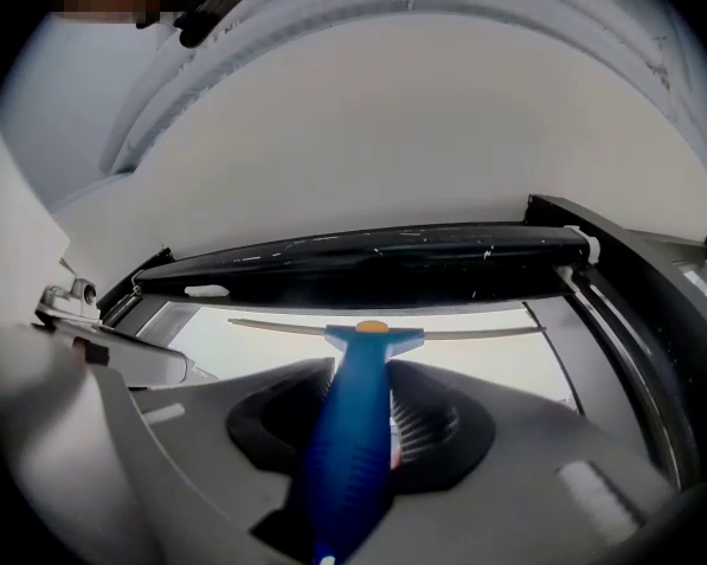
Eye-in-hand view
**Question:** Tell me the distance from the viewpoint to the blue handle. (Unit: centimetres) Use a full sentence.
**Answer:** The image puts the blue handle at a depth of 6.2 centimetres.

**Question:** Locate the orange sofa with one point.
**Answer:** The camera can't see the orange sofa from here.

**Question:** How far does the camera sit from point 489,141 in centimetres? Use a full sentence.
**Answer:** As far as I can tell, point 489,141 is 15.6 centimetres from the camera.

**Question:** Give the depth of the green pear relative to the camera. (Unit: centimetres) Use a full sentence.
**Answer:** The camera can't see the green pear from here.

